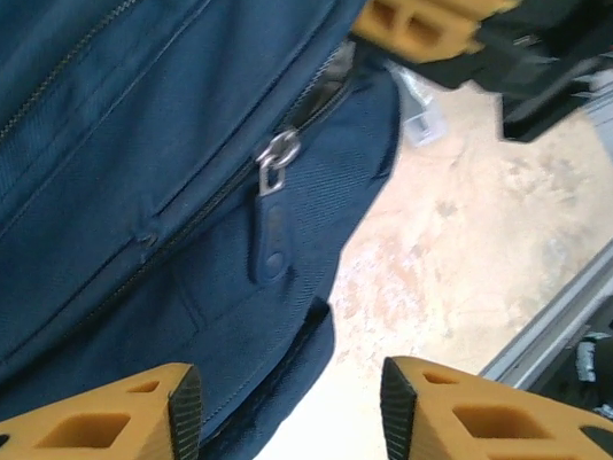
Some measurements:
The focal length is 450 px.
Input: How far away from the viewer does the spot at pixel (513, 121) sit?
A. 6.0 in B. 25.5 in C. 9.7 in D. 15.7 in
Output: A.
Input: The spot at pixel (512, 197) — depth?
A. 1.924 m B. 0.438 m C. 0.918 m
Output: B.
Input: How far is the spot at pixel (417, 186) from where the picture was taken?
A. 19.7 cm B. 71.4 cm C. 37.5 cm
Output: C.
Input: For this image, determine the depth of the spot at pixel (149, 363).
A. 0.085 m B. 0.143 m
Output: B.
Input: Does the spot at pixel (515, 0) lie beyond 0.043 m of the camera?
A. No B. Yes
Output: B.
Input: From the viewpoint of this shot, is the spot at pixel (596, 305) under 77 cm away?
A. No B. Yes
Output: B.
